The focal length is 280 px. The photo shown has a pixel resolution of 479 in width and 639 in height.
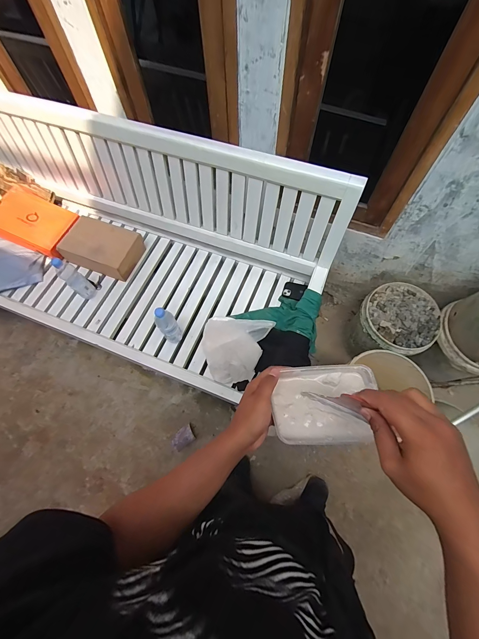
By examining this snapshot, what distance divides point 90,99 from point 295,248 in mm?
1107

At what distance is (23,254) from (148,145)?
0.817 metres

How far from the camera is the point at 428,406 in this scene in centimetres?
30.1

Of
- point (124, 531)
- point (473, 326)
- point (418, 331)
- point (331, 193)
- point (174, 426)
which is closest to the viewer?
point (124, 531)

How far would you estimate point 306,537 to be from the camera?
42.1 cm

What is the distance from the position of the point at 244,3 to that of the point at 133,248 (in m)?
0.887

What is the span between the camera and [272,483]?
129.1cm

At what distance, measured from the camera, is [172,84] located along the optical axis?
3.823 ft

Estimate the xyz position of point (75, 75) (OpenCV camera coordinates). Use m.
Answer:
(-0.663, -0.984, 1.123)

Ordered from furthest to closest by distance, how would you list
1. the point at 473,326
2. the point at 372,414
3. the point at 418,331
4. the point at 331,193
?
the point at 418,331 > the point at 473,326 > the point at 331,193 > the point at 372,414

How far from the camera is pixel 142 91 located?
1.084 m

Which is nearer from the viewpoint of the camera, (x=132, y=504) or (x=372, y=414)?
(x=372, y=414)

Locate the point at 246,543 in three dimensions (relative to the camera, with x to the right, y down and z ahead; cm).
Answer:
(0.8, 27.6, 34.4)

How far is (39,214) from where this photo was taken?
1322mm

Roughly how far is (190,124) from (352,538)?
6.679ft

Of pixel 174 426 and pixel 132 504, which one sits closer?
pixel 132 504

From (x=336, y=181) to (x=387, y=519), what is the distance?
137.5 cm

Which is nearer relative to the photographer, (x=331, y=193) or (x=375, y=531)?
(x=331, y=193)

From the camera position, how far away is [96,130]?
3.416ft

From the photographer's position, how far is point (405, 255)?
119.7cm

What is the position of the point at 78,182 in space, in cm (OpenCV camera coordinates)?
(-78.3, -66.5, 135.3)

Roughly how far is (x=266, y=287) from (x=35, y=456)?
4.569 ft

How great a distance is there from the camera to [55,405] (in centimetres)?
146.6
